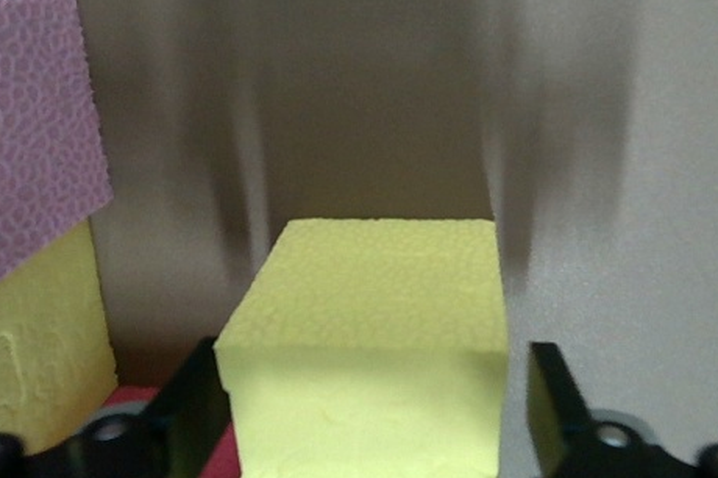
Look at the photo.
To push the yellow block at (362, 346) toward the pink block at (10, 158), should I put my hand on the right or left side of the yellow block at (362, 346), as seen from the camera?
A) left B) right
B
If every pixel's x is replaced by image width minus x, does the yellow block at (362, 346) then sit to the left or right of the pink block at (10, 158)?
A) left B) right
A
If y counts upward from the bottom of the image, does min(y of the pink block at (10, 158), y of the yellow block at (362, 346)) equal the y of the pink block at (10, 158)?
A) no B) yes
A
